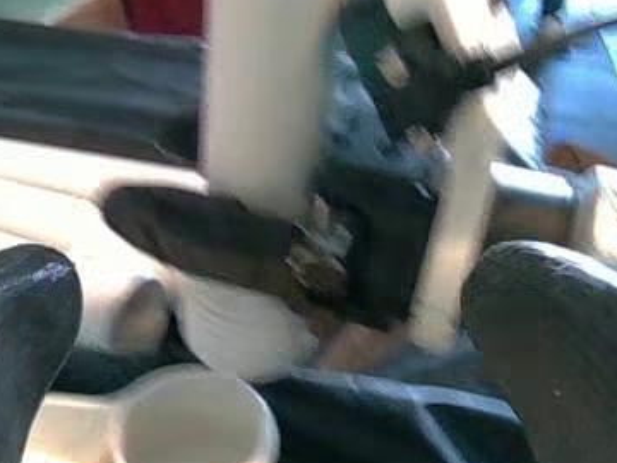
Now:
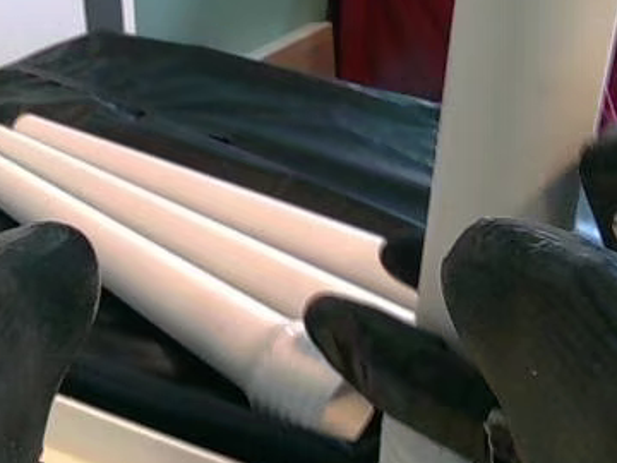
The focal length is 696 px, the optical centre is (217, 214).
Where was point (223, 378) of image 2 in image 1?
hidden
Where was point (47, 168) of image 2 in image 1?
out of view
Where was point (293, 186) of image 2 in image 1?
[78, 136]
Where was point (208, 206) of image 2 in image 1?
out of view
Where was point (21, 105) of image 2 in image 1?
out of view
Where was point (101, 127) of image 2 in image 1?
out of view
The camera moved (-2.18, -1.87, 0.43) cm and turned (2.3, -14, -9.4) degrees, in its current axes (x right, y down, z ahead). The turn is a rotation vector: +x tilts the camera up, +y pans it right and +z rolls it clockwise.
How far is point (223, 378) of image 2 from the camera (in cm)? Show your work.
Same point in image 1: hidden, so can't triangulate
Depth by eye ≈ 31.1 cm
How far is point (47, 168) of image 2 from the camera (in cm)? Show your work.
Same point in image 1: out of view, so can't triangulate
Depth by eye ≈ 48.2 cm
